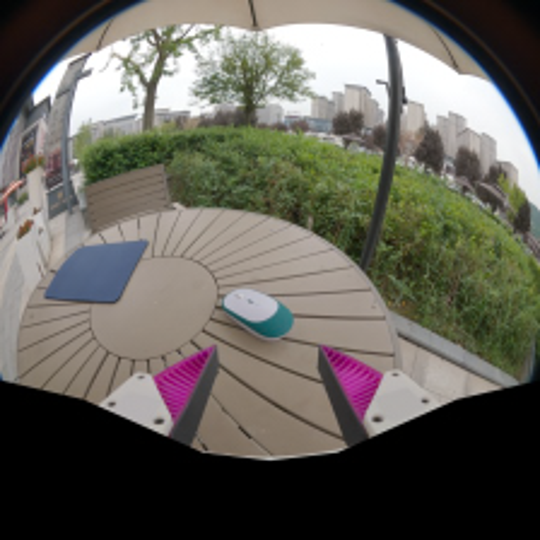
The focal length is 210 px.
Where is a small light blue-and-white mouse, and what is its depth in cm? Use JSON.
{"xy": [259, 314], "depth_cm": 26.2}
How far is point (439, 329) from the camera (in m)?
1.139
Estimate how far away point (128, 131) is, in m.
3.094
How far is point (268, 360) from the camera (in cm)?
23.7
